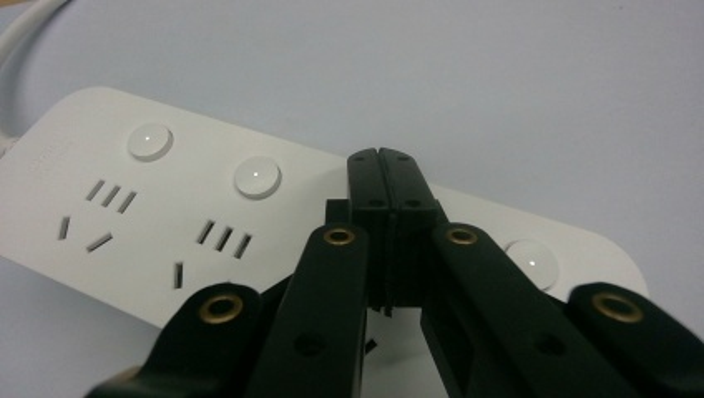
- Hey, which is nearer the camera, the strip at (125,249) or pixel (674,19)? Format: JSON
- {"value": "strip at (125,249)"}
- Between pixel (354,105) and pixel (113,272), which is further from where the shot was taken? Format: JSON
- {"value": "pixel (354,105)"}
- Tell me if pixel (95,224) is beyond 6.3cm from the camera. Format: JSON
- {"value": true}
- Could you estimate how far pixel (68,204) is from the camera, in centimetres? Format: JSON
- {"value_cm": 11.6}
- Can you tell me whether pixel (552,113) or pixel (141,237) is closer to the camera? Format: JSON
- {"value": "pixel (141,237)"}
- What's the spatial distance between pixel (95,224) and pixel (552,113), in centimetres? Format: JSON
- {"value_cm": 18.5}
- In the actual world, the strip at (125,249) is how far from pixel (354,105), in centimetres? Format: JSON
- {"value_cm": 11.2}
